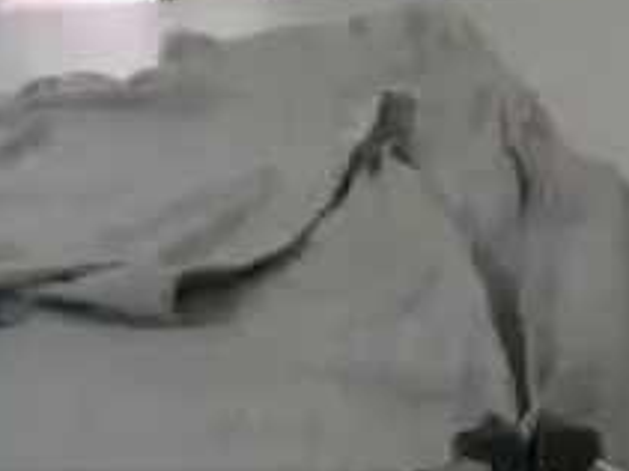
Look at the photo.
Can you tell me whether the spot at pixel x=81, y=150 or the spot at pixel x=231, y=213 is closer to the camera? Answer: the spot at pixel x=231, y=213
Report the depth difference of the spot at pixel x=350, y=34 with respect to the spot at pixel x=415, y=87. Answer: about 0.078 m
How far would I have to move to get from the spot at pixel x=415, y=87 to the spot at pixel x=260, y=421 in a straight line? Answer: about 0.235 m
Identify whichever of the spot at pixel x=81, y=436 and the spot at pixel x=374, y=87 lies farther from the camera. Answer: the spot at pixel x=374, y=87
From where this photo was taken, how far away is the spot at pixel x=260, y=421? Answer: about 0.270 m
Please determine how far apart the spot at pixel x=231, y=213 and the spot at pixel x=81, y=436 are. Answer: about 0.119 m
